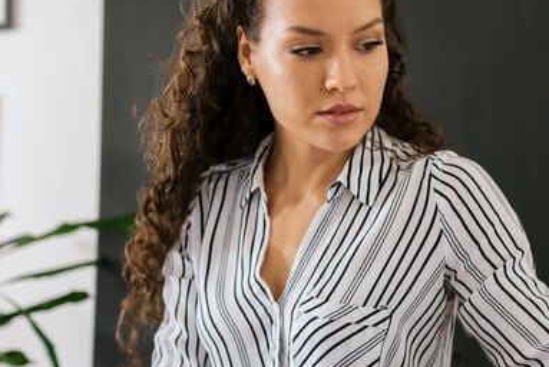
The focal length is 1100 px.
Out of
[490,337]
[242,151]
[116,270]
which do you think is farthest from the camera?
[116,270]

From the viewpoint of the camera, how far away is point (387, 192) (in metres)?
1.75

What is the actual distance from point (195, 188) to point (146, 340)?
1.11 m

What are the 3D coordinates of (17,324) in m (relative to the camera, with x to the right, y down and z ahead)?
(-0.76, 0.42, 3.36)

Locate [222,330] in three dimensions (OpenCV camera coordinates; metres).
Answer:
(-0.08, 0.23, 1.73)

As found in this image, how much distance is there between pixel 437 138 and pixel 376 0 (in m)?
0.32

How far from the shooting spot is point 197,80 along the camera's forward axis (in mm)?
1911

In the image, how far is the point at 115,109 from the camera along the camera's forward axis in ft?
10.0

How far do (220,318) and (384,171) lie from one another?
1.16ft

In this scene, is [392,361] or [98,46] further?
[98,46]

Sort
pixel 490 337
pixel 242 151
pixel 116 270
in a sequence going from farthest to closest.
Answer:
1. pixel 116 270
2. pixel 242 151
3. pixel 490 337

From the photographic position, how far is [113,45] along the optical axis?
3051 millimetres

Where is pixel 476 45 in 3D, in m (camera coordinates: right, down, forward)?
(0.47, -0.32, 2.53)

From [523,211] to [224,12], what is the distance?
94 cm

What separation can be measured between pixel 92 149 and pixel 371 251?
1.68 m

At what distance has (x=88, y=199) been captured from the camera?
3250 millimetres

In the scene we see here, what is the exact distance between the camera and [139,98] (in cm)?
300

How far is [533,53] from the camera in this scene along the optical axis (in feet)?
8.06

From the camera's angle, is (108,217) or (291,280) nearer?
(291,280)

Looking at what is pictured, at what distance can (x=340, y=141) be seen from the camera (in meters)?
1.68

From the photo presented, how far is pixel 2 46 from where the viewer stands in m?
3.38

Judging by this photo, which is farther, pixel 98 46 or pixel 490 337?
pixel 98 46

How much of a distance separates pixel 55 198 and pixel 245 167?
1519 mm
